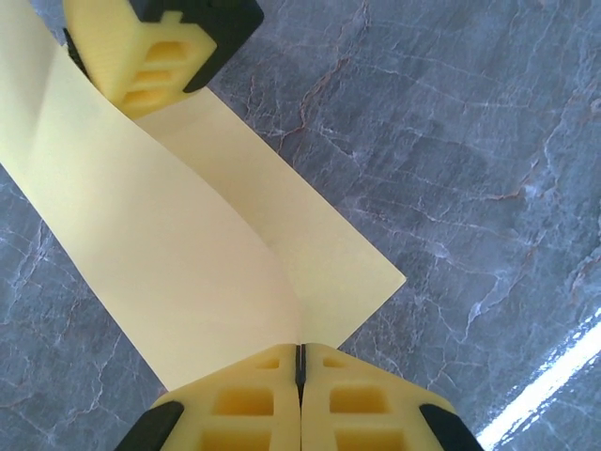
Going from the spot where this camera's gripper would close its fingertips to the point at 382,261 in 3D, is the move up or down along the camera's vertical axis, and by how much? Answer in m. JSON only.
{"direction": "up", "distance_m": 0.022}

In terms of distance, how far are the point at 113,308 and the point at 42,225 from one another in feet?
0.18

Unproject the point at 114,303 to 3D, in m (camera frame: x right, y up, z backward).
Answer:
(-0.076, -0.032, -0.154)

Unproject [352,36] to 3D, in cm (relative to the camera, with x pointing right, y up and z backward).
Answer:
(2.2, 7.4, -14.3)

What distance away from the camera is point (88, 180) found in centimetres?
15.8

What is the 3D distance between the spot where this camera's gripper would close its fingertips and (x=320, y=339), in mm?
39

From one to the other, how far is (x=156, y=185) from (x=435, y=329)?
0.12 metres

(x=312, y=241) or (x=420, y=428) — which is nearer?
(x=420, y=428)

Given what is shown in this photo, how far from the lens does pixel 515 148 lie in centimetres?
12.4

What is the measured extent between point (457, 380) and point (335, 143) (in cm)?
9.2

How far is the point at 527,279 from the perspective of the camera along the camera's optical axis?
0.12 metres

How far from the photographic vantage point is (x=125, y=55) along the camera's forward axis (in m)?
0.07

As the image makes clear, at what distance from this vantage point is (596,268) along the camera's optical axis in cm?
11.4

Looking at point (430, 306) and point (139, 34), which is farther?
point (430, 306)

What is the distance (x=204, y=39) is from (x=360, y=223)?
8.0cm

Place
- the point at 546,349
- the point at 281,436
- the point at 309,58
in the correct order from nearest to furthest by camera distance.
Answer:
the point at 281,436 < the point at 546,349 < the point at 309,58

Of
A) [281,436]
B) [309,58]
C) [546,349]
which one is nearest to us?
[281,436]

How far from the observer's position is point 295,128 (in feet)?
0.47

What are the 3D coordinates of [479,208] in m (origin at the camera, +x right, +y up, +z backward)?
(0.062, 0.006, -0.124)

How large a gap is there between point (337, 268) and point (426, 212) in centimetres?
3.7

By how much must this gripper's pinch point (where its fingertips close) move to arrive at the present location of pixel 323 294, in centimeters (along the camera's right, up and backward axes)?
(0.9, 1.0, -4.0)

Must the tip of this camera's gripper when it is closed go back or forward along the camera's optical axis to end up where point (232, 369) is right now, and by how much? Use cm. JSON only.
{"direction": "back", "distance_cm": 1.7}

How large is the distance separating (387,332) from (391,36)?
0.11m

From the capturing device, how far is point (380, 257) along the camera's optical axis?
130mm

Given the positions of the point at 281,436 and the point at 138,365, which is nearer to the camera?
the point at 281,436

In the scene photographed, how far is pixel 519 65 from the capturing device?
0.13 metres

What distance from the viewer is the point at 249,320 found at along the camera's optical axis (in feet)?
0.45
